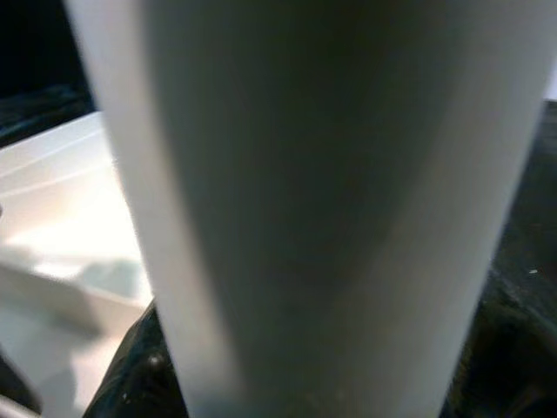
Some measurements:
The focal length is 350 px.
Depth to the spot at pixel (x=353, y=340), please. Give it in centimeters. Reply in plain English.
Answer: The depth of the spot at pixel (x=353, y=340) is 6.3 centimeters.
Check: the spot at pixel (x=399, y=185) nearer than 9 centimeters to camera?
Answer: yep
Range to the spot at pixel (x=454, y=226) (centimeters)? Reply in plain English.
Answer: The spot at pixel (x=454, y=226) appears at a camera distance of 7.5 centimeters.
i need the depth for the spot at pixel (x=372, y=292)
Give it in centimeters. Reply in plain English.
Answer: Relative to the camera, the spot at pixel (x=372, y=292) sits at a depth of 6.0 centimeters.
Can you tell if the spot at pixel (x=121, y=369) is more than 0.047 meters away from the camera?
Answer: yep
